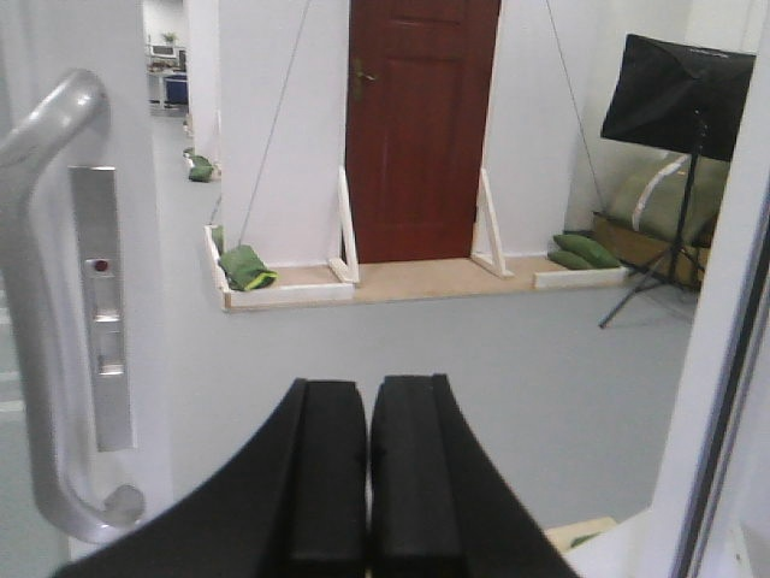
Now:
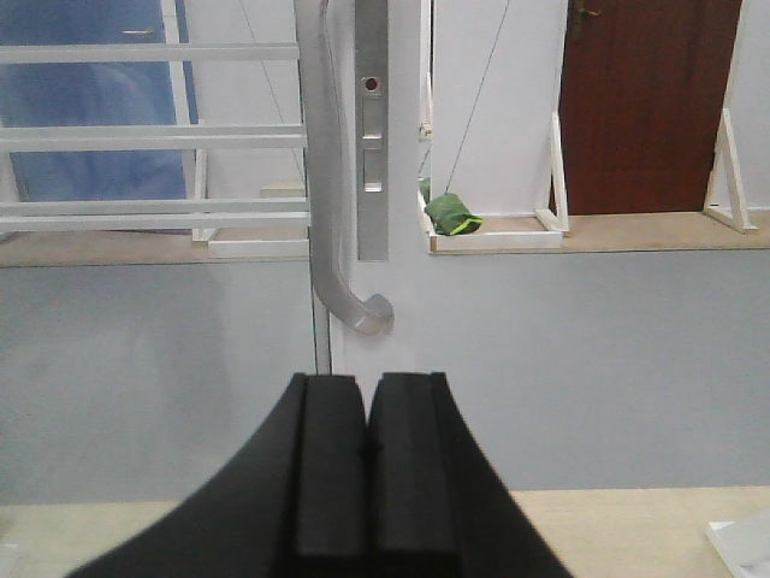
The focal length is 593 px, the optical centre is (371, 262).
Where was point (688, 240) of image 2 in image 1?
[460, 285]
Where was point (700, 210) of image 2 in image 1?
[467, 256]
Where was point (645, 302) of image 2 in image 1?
[426, 350]
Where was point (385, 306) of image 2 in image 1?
[134, 498]
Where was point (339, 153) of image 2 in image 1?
[65, 340]
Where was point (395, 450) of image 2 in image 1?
on the gripper
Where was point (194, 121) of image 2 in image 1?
out of view
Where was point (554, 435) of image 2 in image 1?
hidden
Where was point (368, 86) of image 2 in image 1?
[97, 267]
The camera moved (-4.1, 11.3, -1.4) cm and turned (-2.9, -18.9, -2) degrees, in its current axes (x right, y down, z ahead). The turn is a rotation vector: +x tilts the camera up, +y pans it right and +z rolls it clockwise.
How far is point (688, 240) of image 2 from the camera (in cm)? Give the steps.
Match in image 1: (460, 285)
Lens distortion: small
Corrected for the turn = (460, 285) rotated by (2.9, 18.9, 2) degrees = (678, 263)
Shift in y = 263 - 240 = 23 px
Pixels from centre = 263 - 262 = 1 px
Depth = (focal length * move down - pixels from centre * move ahead) / shift = (593 * 11.3 - 1 * (-1.4)) / 23 = (6700.9 - (-1.4)) / 23 = 6702.3 / 23 = 291.4 cm
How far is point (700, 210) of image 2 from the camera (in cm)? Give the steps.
Match in image 1: (467, 256)
Lens distortion: small
Corrected for the turn = (467, 256) rotated by (2.9, 18.9, 2) degrees = (689, 231)
Shift in y = 231 - 210 = 21 px
Pixels from centre = 231 - 262 = -31 px
Depth = (focal length * move down - pixels from centre * move ahead) / shift = (593 * 11.3 - (-31) * (-1.4)) / 21 = (6700.9 - 43.4) / 21 = 6657.5 / 21 = 317.0 cm
